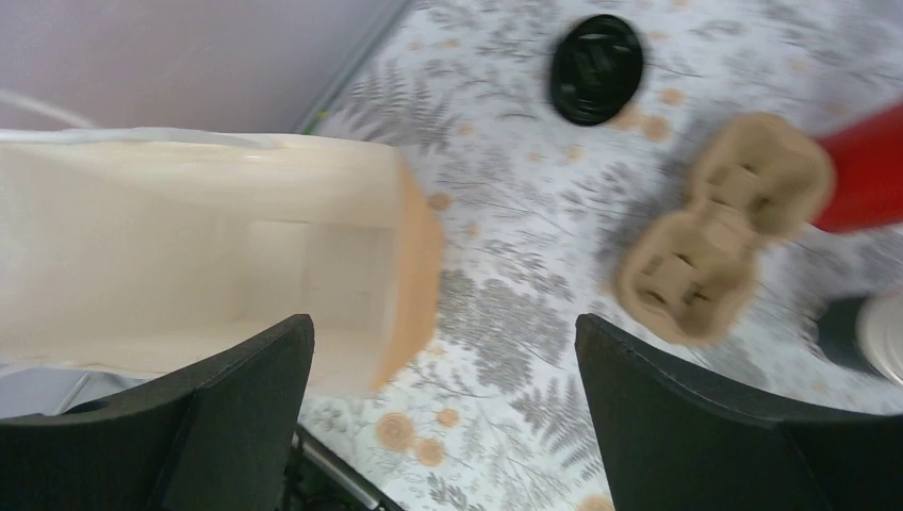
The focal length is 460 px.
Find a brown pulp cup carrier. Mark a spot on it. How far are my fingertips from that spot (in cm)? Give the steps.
Where the fingertips would meet: at (446, 318), depth ≈ 14.9 cm
Brown pulp cup carrier: at (762, 169), depth ≈ 42.1 cm
Ahead = object depth − fingertip depth = 42.1 − 14.9 = 27.2 cm
Right of the fingertips ≈ 28.9 cm
Down from the fingertips ≈ -10.3 cm
Distance = √(ahead² + right² + down²) = √(27.2² + 28.9² + (-10.3)²) = 41.0 cm
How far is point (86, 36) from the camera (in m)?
0.274
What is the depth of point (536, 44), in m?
0.489
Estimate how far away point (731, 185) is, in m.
0.431
